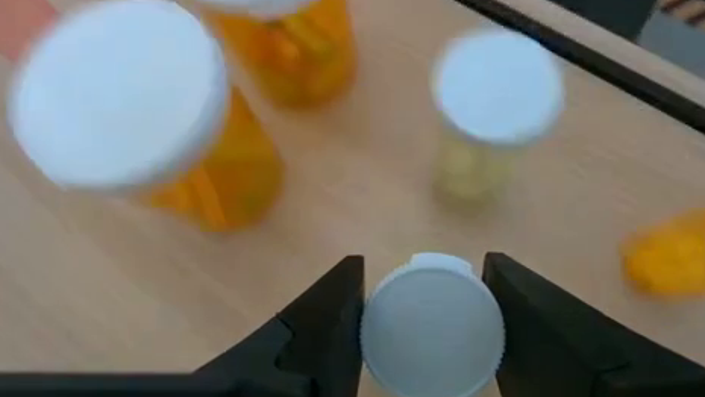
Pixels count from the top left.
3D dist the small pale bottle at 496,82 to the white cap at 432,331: 5.2 centimetres.
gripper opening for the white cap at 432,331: 2.6 centimetres.
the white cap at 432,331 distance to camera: 8.8 centimetres.
